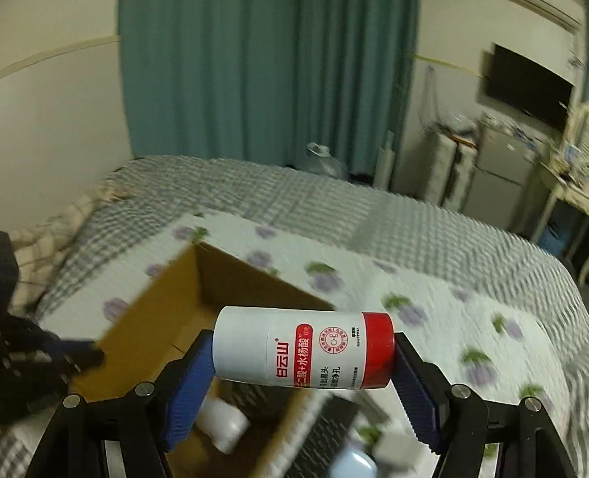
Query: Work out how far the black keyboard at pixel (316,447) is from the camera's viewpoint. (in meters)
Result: 0.22
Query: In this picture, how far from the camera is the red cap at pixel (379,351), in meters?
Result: 0.10
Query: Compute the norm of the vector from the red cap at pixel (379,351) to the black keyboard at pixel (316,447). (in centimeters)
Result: 22
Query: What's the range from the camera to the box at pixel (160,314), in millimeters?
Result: 290
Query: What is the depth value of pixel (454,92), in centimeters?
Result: 159
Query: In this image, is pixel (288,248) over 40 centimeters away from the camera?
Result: Yes.
